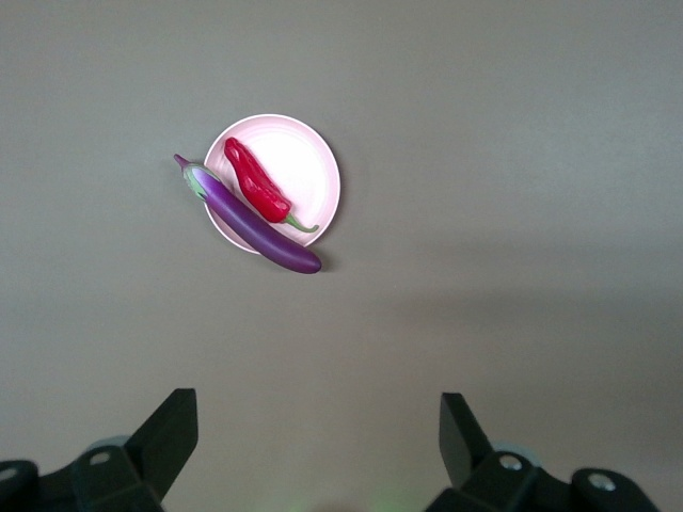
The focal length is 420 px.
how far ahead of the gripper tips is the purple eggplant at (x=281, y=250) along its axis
0.402 metres.
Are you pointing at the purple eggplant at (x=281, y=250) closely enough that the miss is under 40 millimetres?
No.
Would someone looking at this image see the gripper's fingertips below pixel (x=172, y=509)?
No.
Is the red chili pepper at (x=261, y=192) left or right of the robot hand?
Left.
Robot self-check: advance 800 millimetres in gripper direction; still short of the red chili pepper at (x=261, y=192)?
No.
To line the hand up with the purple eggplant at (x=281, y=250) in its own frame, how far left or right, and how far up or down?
Left 0.077 metres and up 0.041 metres.
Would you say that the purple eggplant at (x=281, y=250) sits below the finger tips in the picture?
No.
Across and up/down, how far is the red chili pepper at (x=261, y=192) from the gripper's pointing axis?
Left 0.105 metres and up 0.120 metres.
